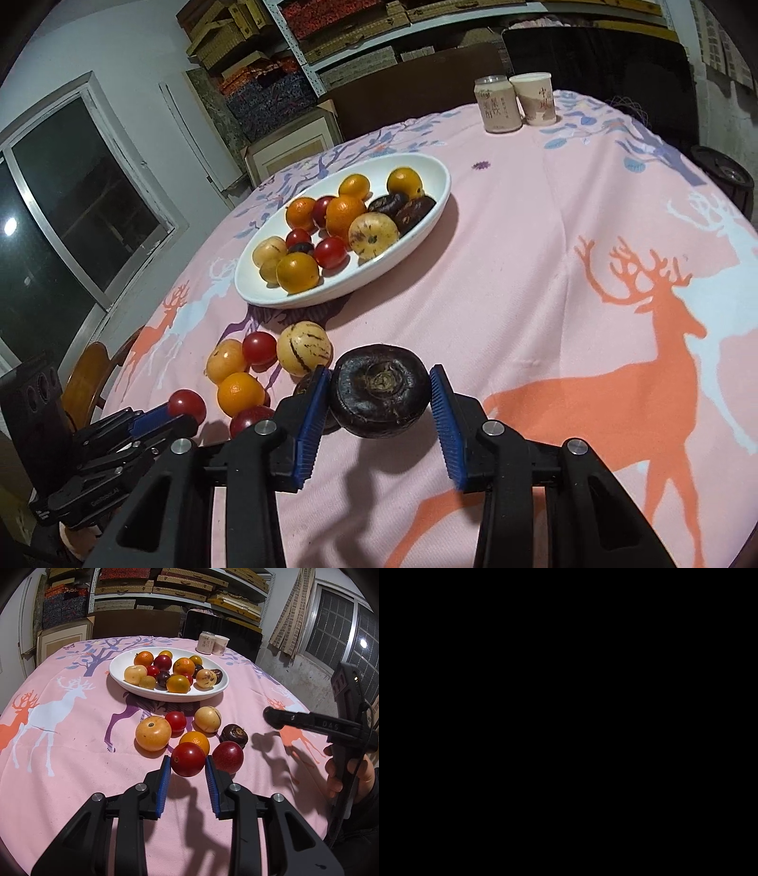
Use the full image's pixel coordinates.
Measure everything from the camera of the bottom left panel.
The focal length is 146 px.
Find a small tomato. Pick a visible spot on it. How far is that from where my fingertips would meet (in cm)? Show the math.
Where the fingertips would meet: at (187, 762), depth ≈ 13.1 cm
Small tomato: at (176, 721), depth ≈ 18.7 cm
Forward = object depth - fingertip depth = 18.7 - 13.1 = 5.6 cm
Right of the fingertips ≈ -1.4 cm
Down from the fingertips ≈ -3.8 cm
Straight-line distance = sqrt(forward^2 + right^2 + down^2) = sqrt(5.6^2 + (-1.4)^2 + (-3.8)^2) = 6.9 cm
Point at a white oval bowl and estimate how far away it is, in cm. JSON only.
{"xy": [133, 687], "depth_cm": 19.9}
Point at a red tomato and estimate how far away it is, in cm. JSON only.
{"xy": [187, 759], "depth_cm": 11.0}
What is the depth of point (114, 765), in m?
0.142
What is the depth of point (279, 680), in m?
1.397
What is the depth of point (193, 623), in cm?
112.0
